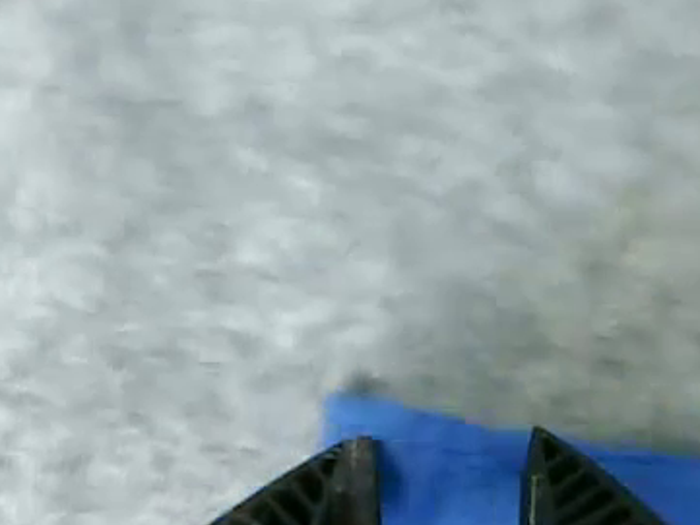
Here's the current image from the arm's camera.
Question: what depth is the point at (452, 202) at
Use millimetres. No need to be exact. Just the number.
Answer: 135

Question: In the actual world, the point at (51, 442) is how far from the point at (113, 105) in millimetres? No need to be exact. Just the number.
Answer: 56

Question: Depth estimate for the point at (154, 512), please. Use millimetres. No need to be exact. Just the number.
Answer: 149

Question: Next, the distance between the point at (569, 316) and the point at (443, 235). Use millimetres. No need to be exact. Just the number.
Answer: 24

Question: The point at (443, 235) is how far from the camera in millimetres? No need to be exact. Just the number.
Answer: 136

